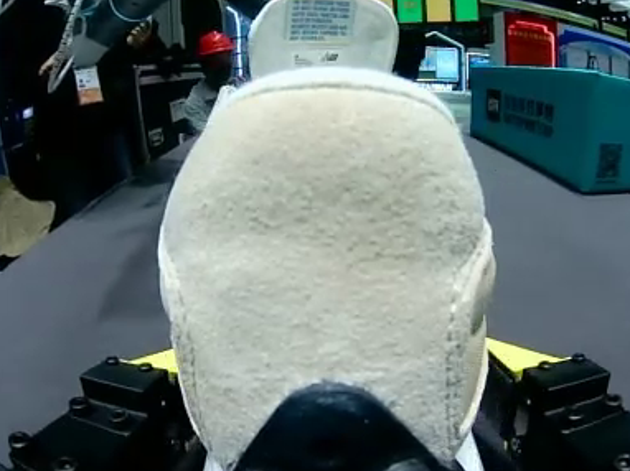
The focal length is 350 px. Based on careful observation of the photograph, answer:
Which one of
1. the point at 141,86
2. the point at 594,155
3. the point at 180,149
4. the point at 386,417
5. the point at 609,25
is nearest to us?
the point at 386,417

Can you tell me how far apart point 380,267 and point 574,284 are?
201 mm

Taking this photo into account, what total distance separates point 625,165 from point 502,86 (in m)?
0.257

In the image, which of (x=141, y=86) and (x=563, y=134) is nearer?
(x=563, y=134)

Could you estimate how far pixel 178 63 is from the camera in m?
2.084

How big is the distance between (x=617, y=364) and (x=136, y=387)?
7.71 inches

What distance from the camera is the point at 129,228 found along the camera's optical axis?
323 mm

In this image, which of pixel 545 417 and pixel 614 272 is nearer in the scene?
pixel 545 417

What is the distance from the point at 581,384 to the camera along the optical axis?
2.34 inches

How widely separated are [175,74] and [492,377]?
2499 mm

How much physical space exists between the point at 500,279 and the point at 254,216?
19.2cm

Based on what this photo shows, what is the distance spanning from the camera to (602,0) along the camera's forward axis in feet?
15.555

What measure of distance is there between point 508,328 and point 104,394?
0.177m

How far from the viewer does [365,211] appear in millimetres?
54

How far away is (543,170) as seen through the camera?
0.390 m

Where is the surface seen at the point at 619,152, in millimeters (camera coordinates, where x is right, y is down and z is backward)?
(345, -92, -278)

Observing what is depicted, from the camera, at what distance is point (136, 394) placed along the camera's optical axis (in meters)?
0.069

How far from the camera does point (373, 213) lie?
5.5 cm

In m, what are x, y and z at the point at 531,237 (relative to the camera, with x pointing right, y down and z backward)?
(0.171, 0.004, -0.240)

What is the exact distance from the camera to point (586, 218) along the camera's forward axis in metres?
0.258

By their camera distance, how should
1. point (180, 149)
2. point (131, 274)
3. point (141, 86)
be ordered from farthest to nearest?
point (141, 86) → point (180, 149) → point (131, 274)

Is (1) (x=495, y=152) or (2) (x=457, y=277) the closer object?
(2) (x=457, y=277)

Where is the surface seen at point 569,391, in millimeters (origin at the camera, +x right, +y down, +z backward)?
(58, 38, -60)
